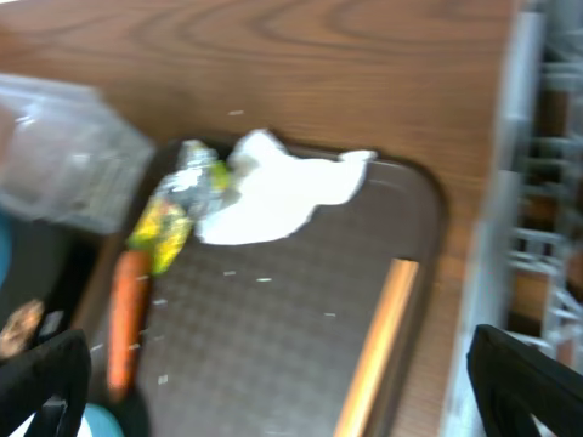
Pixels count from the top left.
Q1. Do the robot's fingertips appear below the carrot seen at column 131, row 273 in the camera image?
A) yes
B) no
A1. A

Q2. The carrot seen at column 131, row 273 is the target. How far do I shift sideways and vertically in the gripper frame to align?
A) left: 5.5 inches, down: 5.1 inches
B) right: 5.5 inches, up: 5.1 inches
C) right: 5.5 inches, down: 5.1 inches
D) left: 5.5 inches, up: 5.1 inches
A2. A

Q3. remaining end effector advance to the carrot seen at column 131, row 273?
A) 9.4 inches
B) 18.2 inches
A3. A

